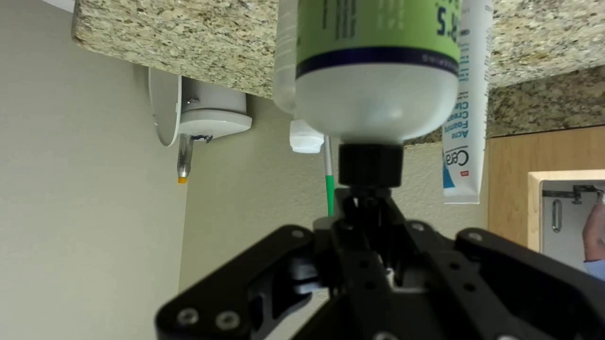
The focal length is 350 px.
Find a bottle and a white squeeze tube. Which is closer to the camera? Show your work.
Bottle: at (379, 51), depth ≈ 11.6 cm
White squeeze tube: at (463, 128), depth ≈ 27.1 cm
Comparison: 11.6 < 27.1
Closer: bottle
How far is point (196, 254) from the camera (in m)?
1.572
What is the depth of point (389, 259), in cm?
14.1
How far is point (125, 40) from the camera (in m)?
0.470
